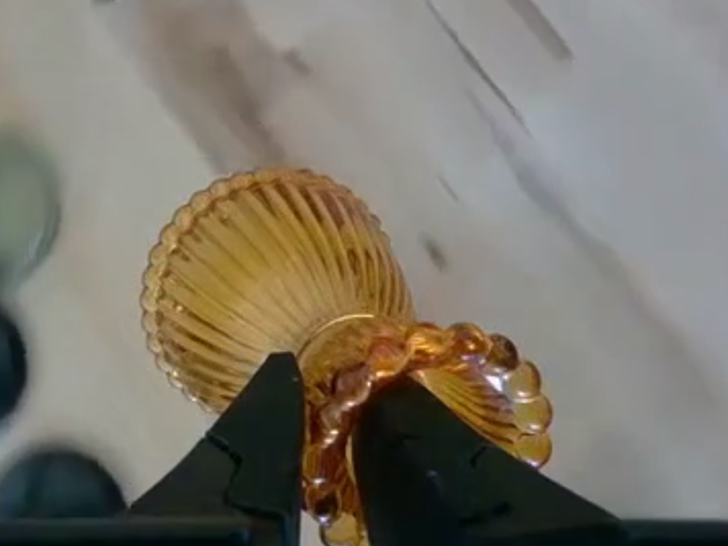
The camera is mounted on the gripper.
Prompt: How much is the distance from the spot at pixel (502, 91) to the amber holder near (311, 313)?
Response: 31 centimetres.

